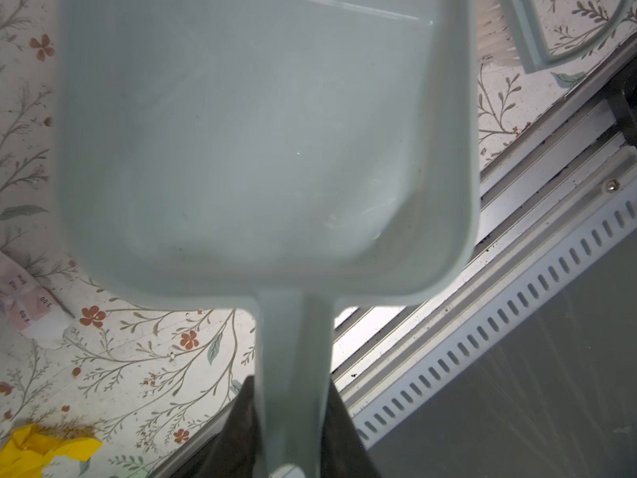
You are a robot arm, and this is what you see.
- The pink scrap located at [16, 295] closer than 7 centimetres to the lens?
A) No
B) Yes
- A
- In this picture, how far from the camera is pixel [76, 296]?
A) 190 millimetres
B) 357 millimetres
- A
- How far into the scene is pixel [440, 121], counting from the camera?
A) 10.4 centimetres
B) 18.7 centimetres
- A
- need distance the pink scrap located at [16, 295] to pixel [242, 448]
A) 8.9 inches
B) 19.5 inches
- A
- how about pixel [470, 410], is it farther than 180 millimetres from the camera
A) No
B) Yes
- B
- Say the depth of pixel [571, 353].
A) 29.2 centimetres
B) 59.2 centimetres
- A
